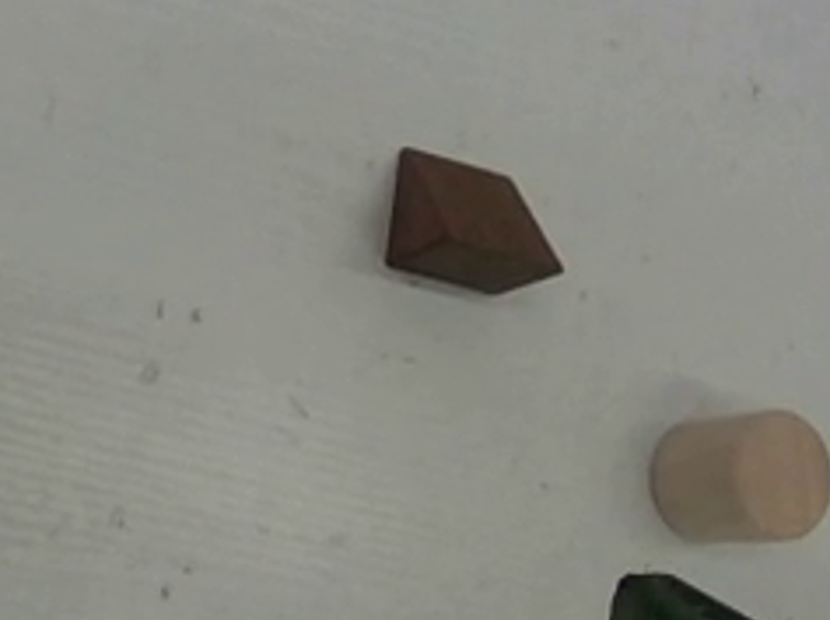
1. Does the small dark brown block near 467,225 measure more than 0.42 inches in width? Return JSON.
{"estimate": true}
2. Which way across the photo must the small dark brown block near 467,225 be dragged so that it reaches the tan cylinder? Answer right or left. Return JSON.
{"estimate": "right"}
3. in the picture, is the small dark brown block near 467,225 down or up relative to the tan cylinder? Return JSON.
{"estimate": "up"}
